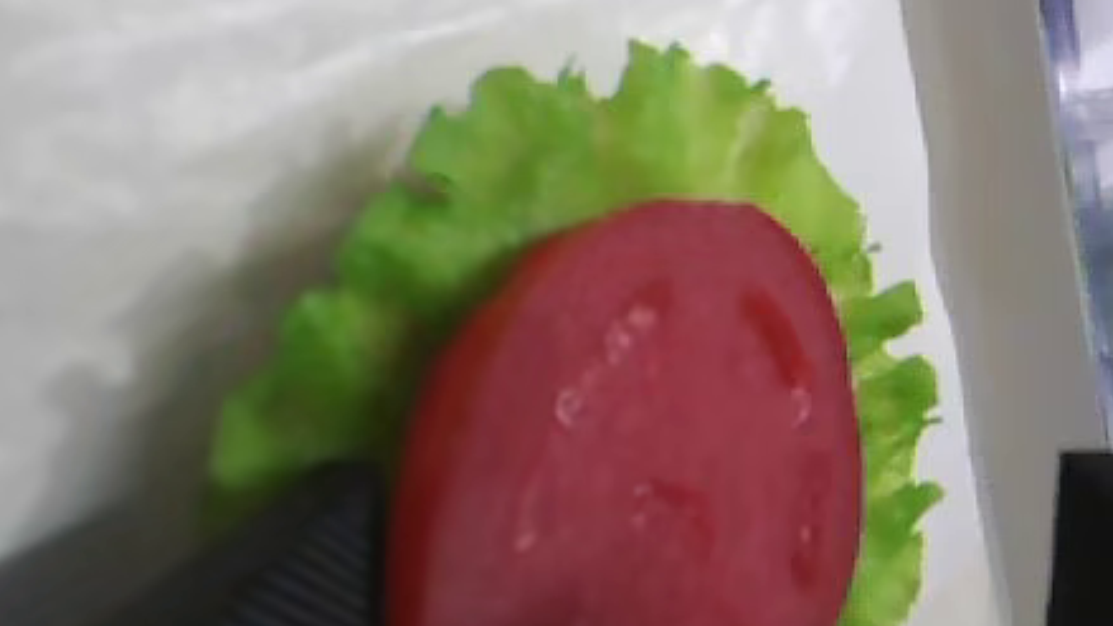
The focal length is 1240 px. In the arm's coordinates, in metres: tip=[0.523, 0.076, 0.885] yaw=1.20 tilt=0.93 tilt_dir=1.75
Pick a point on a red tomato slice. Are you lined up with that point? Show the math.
Red tomato slice: at (627, 530)
Where the gripper would land if lowered straight down: (555, 519)
Gap right in the picture ~ 0.012 m
Gap up in the picture ~ -0.003 m
Picture right, in the arm's axes = (cos(yaw), sin(yaw)) = (cos(1.20), sin(1.20)) = (0.362, 0.932)
Picture up, in the arm's axes = (-sin(yaw), cos(yaw)) = (-0.932, 0.362)
Move = gap right * picture right + gap up * picture up = 0.012 * (0.362, 0.932) + (-0.003) * (-0.932, 0.362) = (0.007, 0.010) m
Target = tip + move = (0.523, 0.076) + (0.007, 0.010) = (0.530, 0.086) m
Distance to move = sqrt(0.007**2 + 0.010**2) = 0.012 m
Lined up (within 0.02 m)? 0.012 < 0.02, so yes
